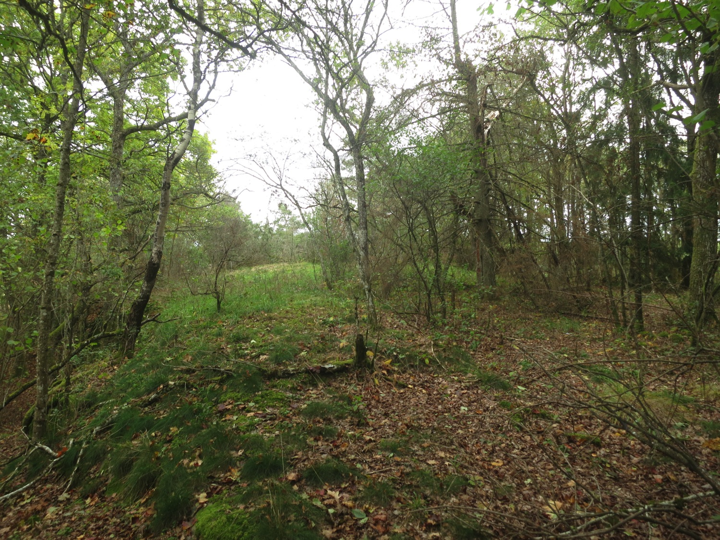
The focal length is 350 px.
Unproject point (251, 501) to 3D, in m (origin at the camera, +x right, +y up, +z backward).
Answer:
(-1.03, -2.18, -3.27)

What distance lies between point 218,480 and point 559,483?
137 inches

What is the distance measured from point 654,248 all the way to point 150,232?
13.6m

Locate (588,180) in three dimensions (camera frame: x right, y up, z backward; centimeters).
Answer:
(632, 248, -959)

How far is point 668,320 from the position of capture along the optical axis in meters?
7.11

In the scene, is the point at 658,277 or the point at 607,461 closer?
the point at 607,461

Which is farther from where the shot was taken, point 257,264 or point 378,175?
point 257,264

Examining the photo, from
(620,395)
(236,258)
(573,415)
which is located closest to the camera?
(620,395)

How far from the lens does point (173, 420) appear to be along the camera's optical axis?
465 centimetres

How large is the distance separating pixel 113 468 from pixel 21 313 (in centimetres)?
461

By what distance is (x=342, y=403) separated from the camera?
5031 mm

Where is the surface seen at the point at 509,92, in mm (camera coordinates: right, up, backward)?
(4831, 5757, -11227)

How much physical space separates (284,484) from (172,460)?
145 centimetres

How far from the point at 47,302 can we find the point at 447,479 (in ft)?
17.8

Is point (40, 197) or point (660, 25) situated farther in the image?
point (40, 197)

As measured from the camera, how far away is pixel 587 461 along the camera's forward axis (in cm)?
375

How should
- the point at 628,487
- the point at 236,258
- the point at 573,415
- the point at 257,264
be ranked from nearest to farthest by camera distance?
the point at 628,487, the point at 573,415, the point at 236,258, the point at 257,264

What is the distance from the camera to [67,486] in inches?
163

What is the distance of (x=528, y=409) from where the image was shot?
188 inches

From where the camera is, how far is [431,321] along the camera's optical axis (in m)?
8.45

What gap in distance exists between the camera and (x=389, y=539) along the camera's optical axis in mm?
2928

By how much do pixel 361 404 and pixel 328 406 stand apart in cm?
52

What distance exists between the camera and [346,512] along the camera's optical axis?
325 cm
